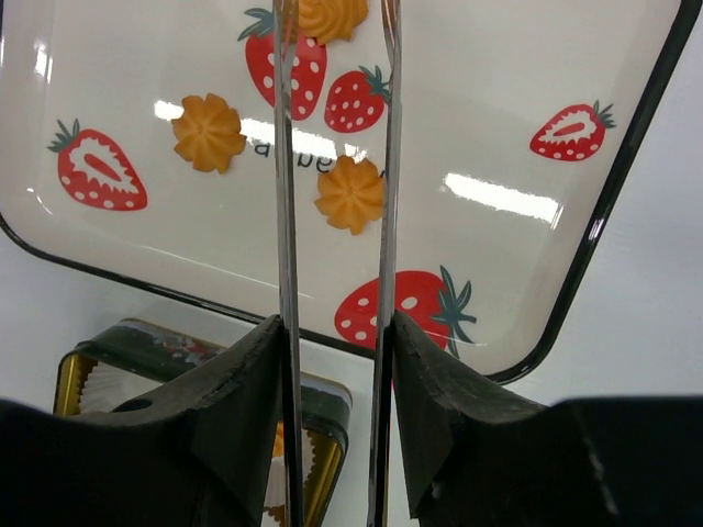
> Which horizontal direction does the gold tin at (101, 383) take toward the strawberry-printed tray at (531, 98) in this image, right or left?
right
> If the orange cookie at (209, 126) stays put, must the gripper move to the right to align with it?
Nope
> Moving the orange cookie toward the gold tin at (101, 383): up or down, as seen in the picture?
down
